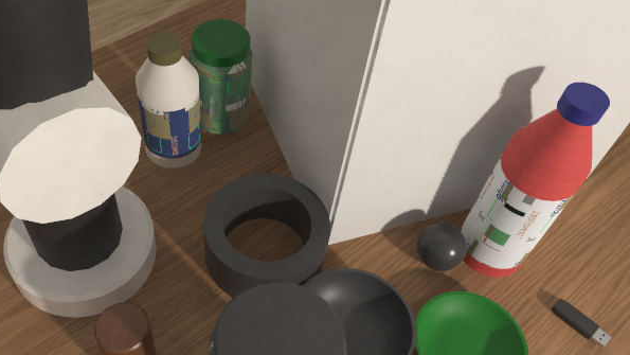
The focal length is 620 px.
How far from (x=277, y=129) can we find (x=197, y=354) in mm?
247

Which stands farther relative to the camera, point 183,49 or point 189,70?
point 183,49

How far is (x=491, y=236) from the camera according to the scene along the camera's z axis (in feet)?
1.769

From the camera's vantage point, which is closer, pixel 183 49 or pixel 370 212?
pixel 370 212

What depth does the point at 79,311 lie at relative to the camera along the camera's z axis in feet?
1.603

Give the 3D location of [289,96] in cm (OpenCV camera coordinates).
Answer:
(-2.4, -7.5, 57.7)

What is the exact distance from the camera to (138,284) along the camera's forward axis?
513 mm

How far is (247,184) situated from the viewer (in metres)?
0.549

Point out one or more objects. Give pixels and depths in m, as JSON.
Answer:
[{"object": "bottle", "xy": [168, 103], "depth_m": 0.542}, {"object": "bowl", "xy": [369, 323], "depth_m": 0.528}]

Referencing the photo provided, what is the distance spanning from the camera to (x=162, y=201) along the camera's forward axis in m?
0.584

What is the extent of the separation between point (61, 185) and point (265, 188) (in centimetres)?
20.4

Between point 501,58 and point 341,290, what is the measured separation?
226 millimetres

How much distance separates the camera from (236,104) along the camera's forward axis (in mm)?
614

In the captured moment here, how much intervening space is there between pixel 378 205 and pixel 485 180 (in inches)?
4.32

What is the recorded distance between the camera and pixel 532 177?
47.6cm

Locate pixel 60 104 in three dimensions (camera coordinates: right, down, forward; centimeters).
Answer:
(-14.8, -4.3, 34.9)

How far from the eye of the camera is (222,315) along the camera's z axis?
36.2cm
